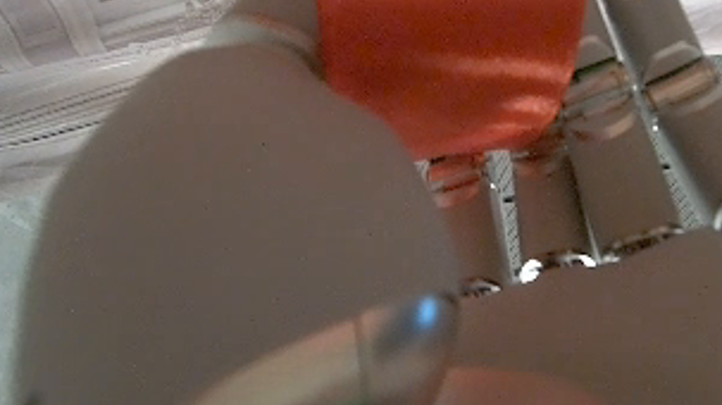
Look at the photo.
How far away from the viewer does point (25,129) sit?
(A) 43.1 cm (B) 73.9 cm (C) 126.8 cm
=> B
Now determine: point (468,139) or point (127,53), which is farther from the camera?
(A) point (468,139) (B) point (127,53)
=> B
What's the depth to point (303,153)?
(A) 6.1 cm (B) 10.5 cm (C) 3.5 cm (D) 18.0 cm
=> A
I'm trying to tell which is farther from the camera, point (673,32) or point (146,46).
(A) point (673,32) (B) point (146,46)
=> B
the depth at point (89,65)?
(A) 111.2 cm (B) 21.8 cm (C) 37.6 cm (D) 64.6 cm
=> D
